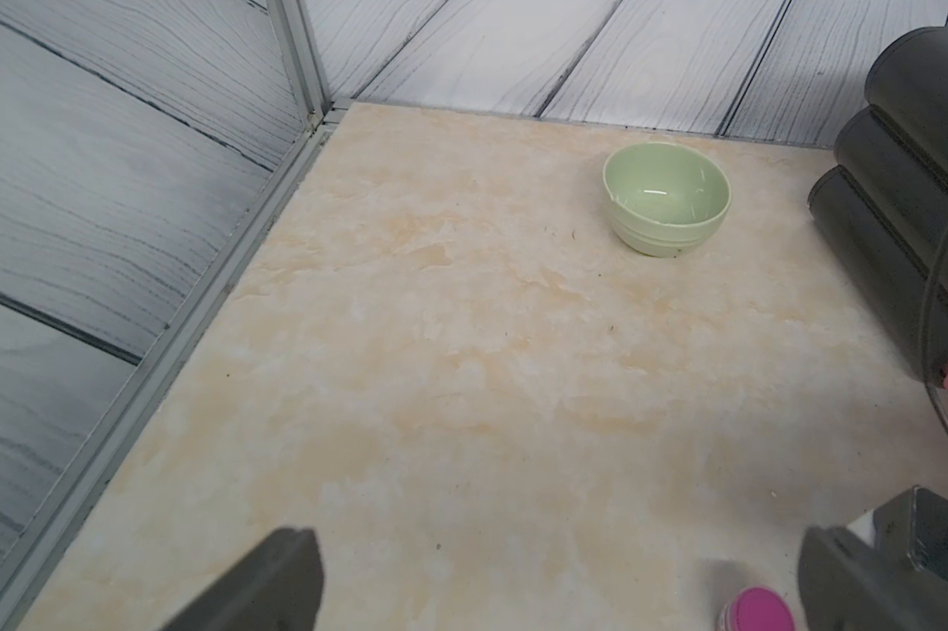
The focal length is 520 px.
(1) Would the gripper still be short of the magenta can at [755, 623] after advancing 3 inches in the direction it points?
Solution: Yes.
(2) In the image seen by the wrist camera, must the arm shift upward or downward to aim at the magenta can at [755, 623]? Tell me briefly.
Solution: Down, in its own frame.
(3) Tell me whether the magenta can at [755, 623] sits left of the fingers.
Solution: No.
